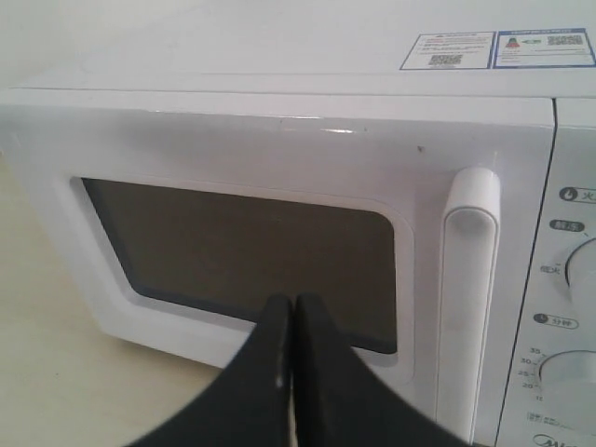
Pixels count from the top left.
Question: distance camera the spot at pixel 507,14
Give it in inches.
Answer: 12.1in

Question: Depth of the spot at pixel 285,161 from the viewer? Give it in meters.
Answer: 0.234m

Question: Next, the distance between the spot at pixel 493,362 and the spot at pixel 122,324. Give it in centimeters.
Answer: 30.4cm

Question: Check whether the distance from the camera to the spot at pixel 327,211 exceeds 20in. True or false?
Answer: false

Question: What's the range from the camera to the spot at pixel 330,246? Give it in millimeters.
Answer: 268mm

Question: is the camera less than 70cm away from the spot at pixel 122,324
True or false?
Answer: true

